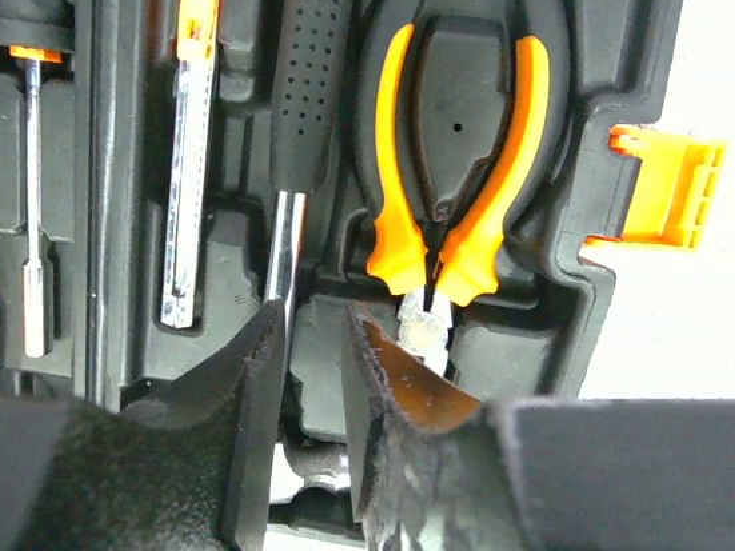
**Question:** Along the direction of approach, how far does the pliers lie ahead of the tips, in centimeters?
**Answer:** 1.2

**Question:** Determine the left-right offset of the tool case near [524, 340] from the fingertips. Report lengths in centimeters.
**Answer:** 6.4 to the right

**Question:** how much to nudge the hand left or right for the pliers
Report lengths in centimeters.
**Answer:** 4.5 to the right

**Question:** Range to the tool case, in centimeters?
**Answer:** 15.7

